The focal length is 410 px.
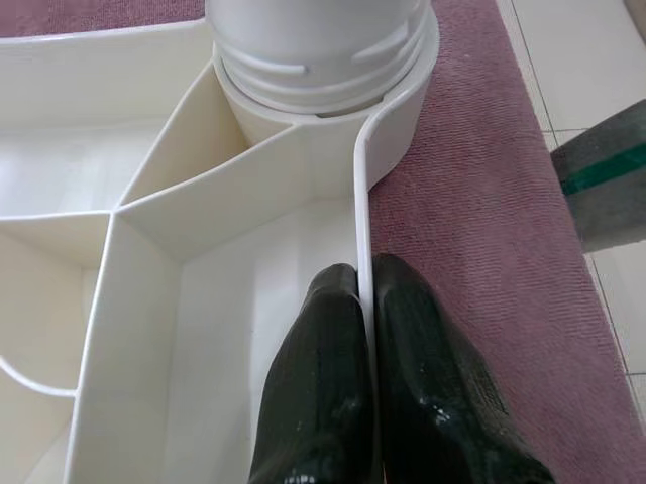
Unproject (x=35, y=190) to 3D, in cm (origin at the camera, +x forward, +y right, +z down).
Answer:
(19.7, -13.8, -2.6)

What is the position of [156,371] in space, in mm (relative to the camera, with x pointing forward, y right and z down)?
(140, -57, 44)

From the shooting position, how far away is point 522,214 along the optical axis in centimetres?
14.9

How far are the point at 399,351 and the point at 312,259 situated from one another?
3.52 inches

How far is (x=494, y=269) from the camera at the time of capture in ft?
0.467

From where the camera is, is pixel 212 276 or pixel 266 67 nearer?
pixel 266 67

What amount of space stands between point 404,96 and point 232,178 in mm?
59

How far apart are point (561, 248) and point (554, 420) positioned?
57 mm

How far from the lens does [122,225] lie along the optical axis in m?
0.135

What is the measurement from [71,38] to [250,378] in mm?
149

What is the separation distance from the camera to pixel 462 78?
6.89 inches

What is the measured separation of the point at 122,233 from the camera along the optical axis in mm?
135

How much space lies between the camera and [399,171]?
0.529 ft

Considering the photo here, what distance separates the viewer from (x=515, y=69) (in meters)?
0.177

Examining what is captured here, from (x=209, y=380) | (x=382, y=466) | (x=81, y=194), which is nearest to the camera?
(x=382, y=466)

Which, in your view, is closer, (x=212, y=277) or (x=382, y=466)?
(x=382, y=466)

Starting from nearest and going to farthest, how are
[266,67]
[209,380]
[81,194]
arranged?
[266,67], [209,380], [81,194]

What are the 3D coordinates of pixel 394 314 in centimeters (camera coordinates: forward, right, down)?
(6.9, 1.1, 1.2)

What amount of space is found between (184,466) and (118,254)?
72mm

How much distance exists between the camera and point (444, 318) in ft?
0.227

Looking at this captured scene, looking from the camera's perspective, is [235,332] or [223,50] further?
[235,332]

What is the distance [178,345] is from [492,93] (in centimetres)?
16.0

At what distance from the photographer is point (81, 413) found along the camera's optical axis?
107mm
